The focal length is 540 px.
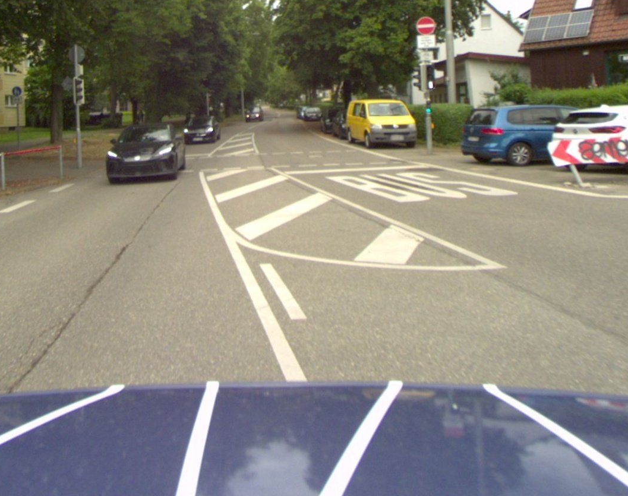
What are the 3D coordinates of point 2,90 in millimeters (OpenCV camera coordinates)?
(-24045, -11469, 36769)

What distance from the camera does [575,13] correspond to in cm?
2370

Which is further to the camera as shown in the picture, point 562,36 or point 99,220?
point 562,36

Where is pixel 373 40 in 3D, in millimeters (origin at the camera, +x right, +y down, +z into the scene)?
(3149, -11034, 28572)

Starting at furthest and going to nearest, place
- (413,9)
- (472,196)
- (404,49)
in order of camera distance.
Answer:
(404,49)
(413,9)
(472,196)

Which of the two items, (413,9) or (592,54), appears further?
(413,9)

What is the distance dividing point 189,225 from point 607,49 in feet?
68.0

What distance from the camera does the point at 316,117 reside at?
2028 inches

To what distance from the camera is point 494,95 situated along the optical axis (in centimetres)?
2910

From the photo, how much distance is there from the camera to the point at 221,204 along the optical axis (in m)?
10.6

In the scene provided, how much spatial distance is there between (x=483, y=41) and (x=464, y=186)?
44.4m

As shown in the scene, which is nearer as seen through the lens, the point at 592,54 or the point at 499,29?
the point at 592,54

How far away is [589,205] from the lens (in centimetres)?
1003

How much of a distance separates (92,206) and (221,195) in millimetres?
2753

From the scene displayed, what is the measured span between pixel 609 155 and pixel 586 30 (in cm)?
1434

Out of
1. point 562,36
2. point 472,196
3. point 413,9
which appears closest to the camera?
point 472,196

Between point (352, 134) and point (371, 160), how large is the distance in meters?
6.07

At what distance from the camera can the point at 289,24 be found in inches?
1169

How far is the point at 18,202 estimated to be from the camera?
38.4 feet

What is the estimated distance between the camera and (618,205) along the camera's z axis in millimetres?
10062

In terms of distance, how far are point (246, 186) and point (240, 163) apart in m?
6.13

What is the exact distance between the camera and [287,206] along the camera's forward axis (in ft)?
33.7

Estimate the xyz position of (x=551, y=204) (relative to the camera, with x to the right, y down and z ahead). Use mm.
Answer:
(4053, -865, 10633)
